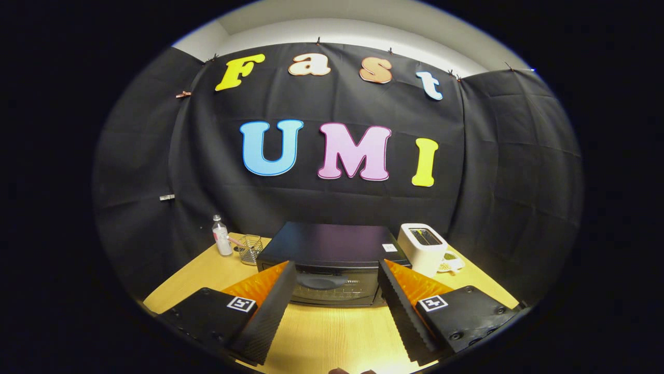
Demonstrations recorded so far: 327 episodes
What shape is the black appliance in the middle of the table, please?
Boxy and rectangular
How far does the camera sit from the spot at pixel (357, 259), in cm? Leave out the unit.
33.3
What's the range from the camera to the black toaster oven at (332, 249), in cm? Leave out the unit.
37.1
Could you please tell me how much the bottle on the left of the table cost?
I'm sorry, but the photo doesn't show what the bottle cost, so I can't tell.
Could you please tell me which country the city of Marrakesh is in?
Marrakesh is in Morocco.
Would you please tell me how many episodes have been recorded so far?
So far, 327 episodes have been recorded.
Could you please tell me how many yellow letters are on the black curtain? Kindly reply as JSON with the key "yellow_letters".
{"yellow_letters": 2}
